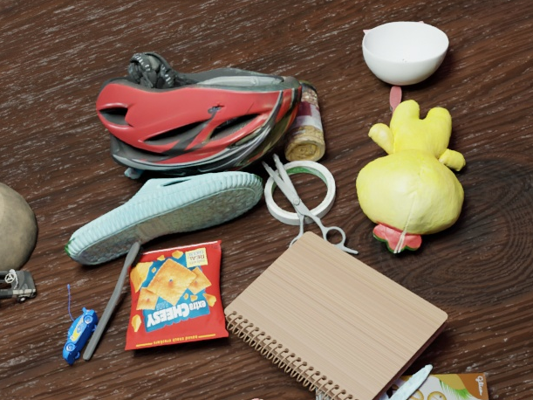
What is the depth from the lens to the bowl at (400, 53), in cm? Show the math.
Edges: (361, 49), (448, 49)
Actual span across the line of sight ≈ 12.0 cm
Span in the image = 448 - 361 = 87 px
Focal length ≈ 800 px
Depth = focal length · actual span / span in the image = 800 · 12.0 / 87 = 110.3 cm
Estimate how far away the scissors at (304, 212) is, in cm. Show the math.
Edges: (262, 163), (356, 254)
Actual span across the line of sight ≈ 16.9 cm
Span in the image = √((356 - 262)² + (254 - 163)²) = 131 px
Depth = focal length · actual span / span in the image = 800 · 16.9 / 131 = 103.2 cm
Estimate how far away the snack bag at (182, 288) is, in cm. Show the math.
Edges: (177, 246), (176, 343)
Actual span across the line of sight ≈ 12.5 cm
Span in the image = √((177 - 176)² + (343 - 246)²) = 97 px
Depth = focal length · actual span / span in the image = 800 · 12.5 / 97 = 103.1 cm
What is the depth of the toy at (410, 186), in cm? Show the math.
Edges: (411, 99), (411, 250)
Actual span across the line of sight ≈ 19.0 cm
Span in the image = 250 - 99 = 151 px
Depth = focal length · actual span / span in the image = 800 · 19.0 / 151 = 100.7 cm
